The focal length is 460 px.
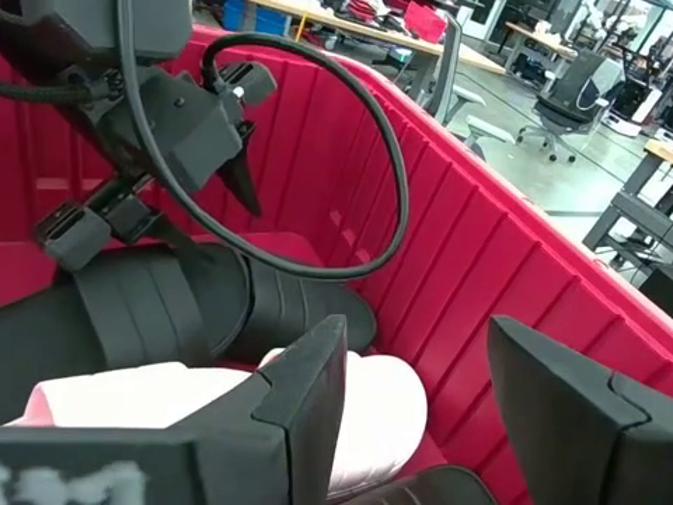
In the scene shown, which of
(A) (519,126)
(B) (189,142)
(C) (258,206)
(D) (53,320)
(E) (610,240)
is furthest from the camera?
(A) (519,126)

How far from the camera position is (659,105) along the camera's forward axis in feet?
16.113

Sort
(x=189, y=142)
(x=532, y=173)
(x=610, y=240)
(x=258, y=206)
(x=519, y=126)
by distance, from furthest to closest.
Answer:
(x=519, y=126) > (x=532, y=173) > (x=610, y=240) > (x=258, y=206) > (x=189, y=142)

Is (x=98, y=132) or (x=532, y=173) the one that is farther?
(x=532, y=173)

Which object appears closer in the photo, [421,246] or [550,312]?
[550,312]

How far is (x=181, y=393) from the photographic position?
25.7 centimetres

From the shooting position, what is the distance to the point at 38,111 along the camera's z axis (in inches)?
13.66

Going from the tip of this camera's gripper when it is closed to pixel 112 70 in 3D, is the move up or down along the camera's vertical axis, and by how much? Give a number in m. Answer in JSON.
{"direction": "up", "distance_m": 0.112}

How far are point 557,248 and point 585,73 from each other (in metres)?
4.549

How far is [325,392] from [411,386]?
29.1 centimetres

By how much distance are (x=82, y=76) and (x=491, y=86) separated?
5.487 m

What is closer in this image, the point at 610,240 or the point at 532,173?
the point at 610,240

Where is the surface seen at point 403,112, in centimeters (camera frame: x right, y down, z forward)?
(5.8, -12.0, 38.6)

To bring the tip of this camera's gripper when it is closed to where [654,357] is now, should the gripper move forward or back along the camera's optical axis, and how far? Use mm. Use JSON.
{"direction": "forward", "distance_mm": 105}

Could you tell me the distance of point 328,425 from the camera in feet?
0.275

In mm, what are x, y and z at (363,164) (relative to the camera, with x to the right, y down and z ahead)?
(27, -83, 432)

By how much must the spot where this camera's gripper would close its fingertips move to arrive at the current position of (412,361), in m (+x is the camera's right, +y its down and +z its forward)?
(0.046, 0.073, 0.273)

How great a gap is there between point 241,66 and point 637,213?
2415mm

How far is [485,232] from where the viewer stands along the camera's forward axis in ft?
1.010

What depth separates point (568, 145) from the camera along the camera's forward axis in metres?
4.294

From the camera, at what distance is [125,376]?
0.256 metres

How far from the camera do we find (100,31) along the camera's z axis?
0.615ft

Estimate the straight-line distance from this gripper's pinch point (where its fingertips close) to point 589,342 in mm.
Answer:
184

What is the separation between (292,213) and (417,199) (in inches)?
7.35

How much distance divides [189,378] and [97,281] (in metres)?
0.084

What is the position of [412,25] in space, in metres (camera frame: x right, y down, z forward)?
(0.430, -1.264, 2.499)

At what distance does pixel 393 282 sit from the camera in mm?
401
